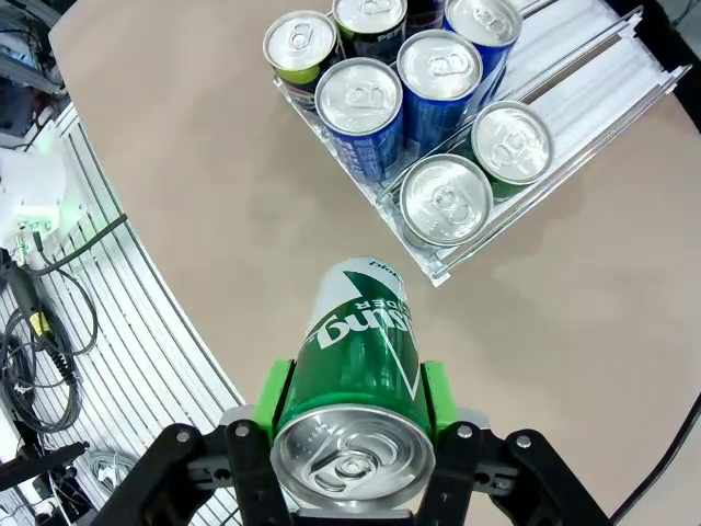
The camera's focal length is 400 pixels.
Need depth of the spot at pixel (632, 492) from the camera. (Unit: mm)
Answer:
325 millimeters
Need depth of the spot at pixel (454, 457) from the camera. (Unit: mm)
Answer:
89 millimeters
How far do you reckon the spot at pixel (297, 152) is from the spot at pixel (376, 295), in mm?
Answer:
251 millimeters
What is the distance between the camera and the spot at pixel (125, 24), in mm?
Answer:
394 millimeters
What's the depth to the spot at pixel (297, 152), in mm?
Answer:
366 millimeters
Is the spot at pixel (170, 341) or the spot at pixel (588, 264) the nearer one?
Answer:
the spot at pixel (588, 264)
From the camera, how far is the spot at pixel (376, 295), in mm?
Answer:
157 millimeters
